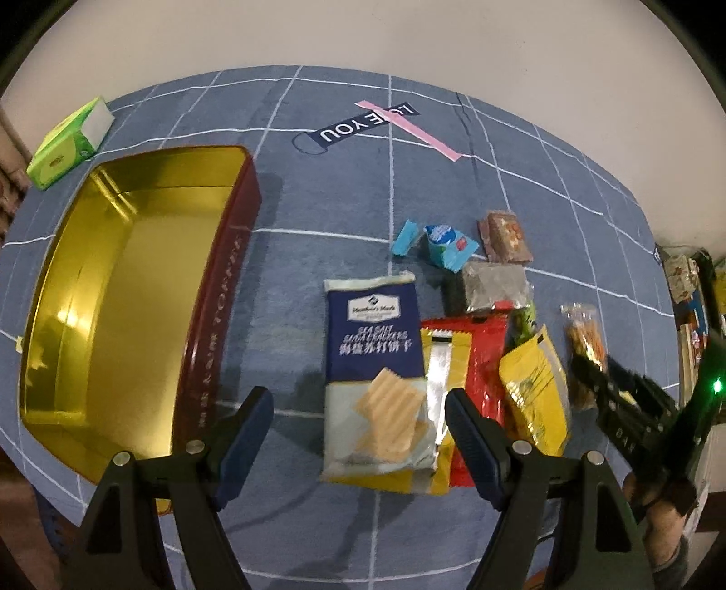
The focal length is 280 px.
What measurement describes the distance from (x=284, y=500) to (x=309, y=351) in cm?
9.9

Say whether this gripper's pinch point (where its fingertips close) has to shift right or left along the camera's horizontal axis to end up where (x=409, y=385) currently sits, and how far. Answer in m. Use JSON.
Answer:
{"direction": "right", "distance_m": 0.026}

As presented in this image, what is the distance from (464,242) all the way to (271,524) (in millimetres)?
235

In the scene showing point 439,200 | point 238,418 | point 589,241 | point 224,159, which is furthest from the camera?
point 589,241

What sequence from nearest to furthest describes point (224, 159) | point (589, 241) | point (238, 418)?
point (238, 418) → point (224, 159) → point (589, 241)

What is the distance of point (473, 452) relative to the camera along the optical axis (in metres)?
0.079

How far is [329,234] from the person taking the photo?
0.198 metres

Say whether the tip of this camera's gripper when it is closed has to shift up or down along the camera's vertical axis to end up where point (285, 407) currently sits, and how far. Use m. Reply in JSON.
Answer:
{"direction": "down", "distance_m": 0.023}

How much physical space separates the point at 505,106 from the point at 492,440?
1.530 ft

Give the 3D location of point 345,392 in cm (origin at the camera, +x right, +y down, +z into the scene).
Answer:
(-0.6, 4.1, 13.9)

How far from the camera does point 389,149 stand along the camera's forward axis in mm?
233

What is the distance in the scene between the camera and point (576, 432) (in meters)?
0.178

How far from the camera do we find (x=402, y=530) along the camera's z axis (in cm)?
14.3

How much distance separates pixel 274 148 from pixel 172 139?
0.429ft

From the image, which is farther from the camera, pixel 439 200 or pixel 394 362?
pixel 439 200

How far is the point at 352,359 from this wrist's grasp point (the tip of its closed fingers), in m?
0.020

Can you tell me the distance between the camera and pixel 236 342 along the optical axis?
16.7cm

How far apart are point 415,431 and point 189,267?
0.600ft

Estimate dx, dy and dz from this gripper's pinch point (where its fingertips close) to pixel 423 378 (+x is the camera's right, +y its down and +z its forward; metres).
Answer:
(0.034, -0.001, 0.008)

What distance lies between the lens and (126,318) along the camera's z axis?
0.514 ft

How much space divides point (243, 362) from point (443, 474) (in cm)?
13.8

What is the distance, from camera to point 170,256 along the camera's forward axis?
6.88 inches

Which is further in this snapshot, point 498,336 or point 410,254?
point 410,254

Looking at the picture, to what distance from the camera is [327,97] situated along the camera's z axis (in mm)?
250

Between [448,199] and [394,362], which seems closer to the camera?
[394,362]

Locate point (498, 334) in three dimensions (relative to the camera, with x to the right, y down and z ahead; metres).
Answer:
(0.091, 0.014, 0.163)

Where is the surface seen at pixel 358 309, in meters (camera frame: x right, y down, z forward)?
(0.000, -0.002, 0.160)
